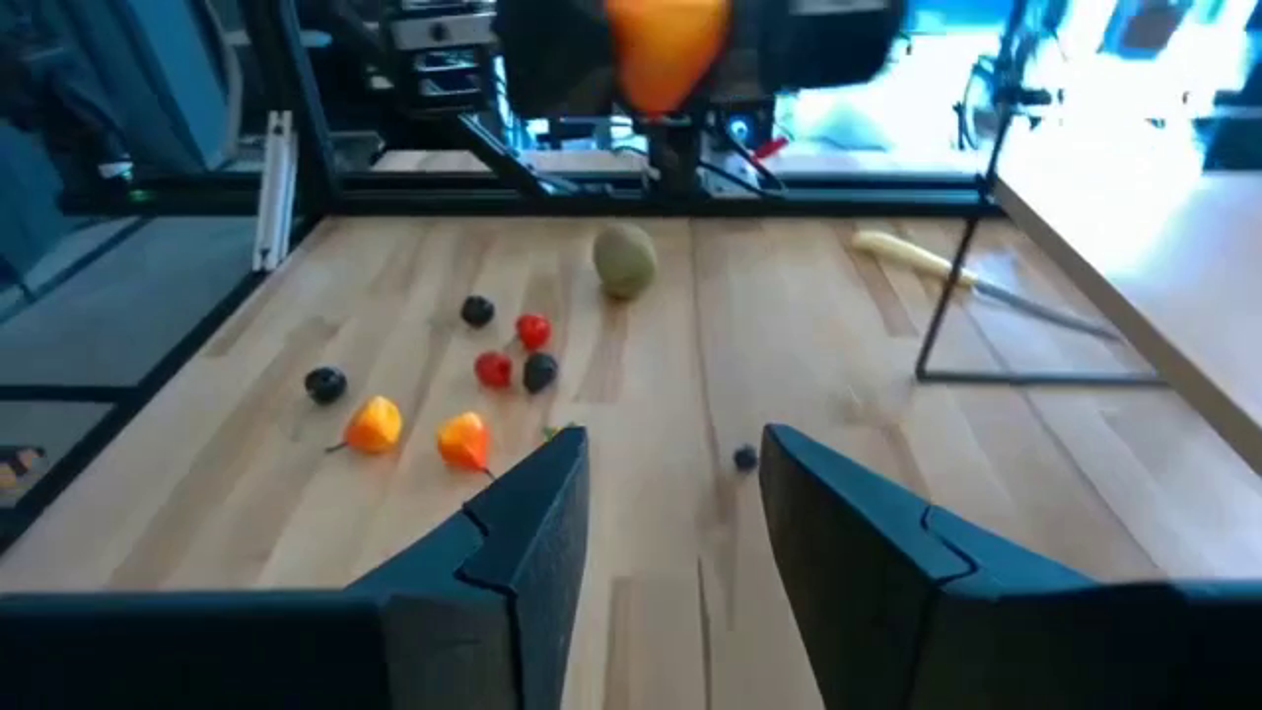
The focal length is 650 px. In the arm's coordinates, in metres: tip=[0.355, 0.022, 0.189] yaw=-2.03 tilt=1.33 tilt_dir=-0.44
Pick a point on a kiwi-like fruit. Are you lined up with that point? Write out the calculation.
Kiwi-like fruit: at (626, 257)
Spot straight below the gripper: below the picture
Error right in the picture ≈ -0.022 m
Error up in the picture ≈ 0.379 m
Picture right, in the arm's axes = (cos(yaw), sin(yaw)) = (cos(-2.03), sin(-2.03)) = (-0.443, -0.896)
Picture up, in the arm's axes = (-sin(yaw), cos(yaw)) = (0.896, -0.443)
Move = error right × picture right + error up × picture up = -0.022 × (-0.443, -0.896) + 0.379 × (0.896, -0.443) = (0.349, -0.148) m
New position = tip + move = (0.355, 0.022) + (0.349, -0.148) = (0.704, -0.126) m
Length of the move = √(0.349² + (-0.148)²) = 0.379 m
Lined up (within 0.02 m)? 0.379 ≥ 0.02, so no
